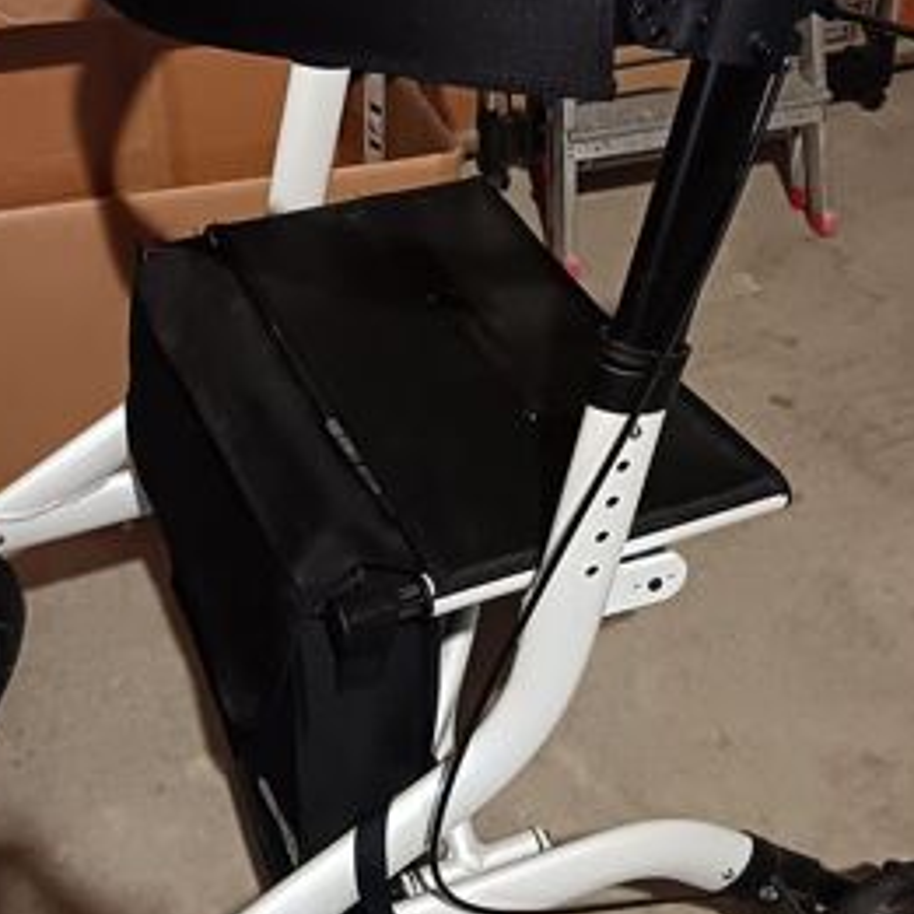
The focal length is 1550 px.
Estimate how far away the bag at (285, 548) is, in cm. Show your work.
Edges: (185, 241), (377, 811)
Physical size ≈ 43.6 cm
Apparent size = √((377 - 185)² + (811 - 241)²) = 601 px
Depth = focal length · physical size / apparent size = 1550 · 43.6 / 601 = 112.4 cm
